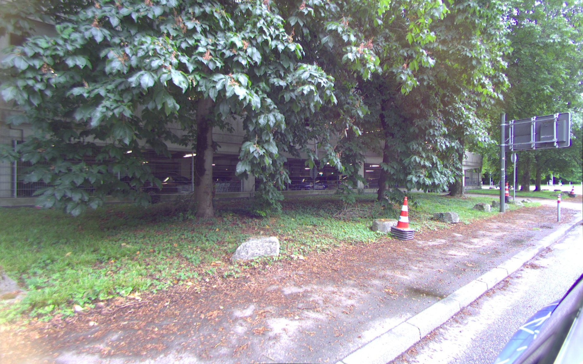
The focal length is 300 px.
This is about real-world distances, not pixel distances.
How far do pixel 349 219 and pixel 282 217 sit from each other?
212 centimetres

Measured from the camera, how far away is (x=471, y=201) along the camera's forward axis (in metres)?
15.6

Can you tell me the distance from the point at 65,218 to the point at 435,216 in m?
10.1

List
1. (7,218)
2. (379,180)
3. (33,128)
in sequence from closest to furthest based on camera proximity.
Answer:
1. (33,128)
2. (7,218)
3. (379,180)

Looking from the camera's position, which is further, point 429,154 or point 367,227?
point 429,154

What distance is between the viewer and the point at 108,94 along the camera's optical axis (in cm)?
332

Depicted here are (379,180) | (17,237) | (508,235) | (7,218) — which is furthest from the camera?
(379,180)

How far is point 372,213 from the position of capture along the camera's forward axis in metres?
9.55

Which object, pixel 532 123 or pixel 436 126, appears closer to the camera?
pixel 436 126

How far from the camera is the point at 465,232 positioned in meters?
7.81

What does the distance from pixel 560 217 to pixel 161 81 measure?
1376cm

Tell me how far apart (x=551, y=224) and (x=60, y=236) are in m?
13.1

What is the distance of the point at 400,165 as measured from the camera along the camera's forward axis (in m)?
9.01

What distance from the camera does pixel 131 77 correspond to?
2731 millimetres

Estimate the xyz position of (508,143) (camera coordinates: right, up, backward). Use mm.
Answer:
(9616, 1483, -13099)

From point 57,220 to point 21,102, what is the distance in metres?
3.73

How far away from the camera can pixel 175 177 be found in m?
11.1

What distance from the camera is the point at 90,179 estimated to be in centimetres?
471

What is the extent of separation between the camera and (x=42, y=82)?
3353mm

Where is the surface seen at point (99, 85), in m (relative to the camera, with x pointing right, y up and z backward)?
(-2.15, 1.02, -3.44)

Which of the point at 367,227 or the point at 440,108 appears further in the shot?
the point at 440,108

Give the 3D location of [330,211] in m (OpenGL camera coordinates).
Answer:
(1.41, -1.05, -9.88)

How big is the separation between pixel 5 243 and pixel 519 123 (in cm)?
1707
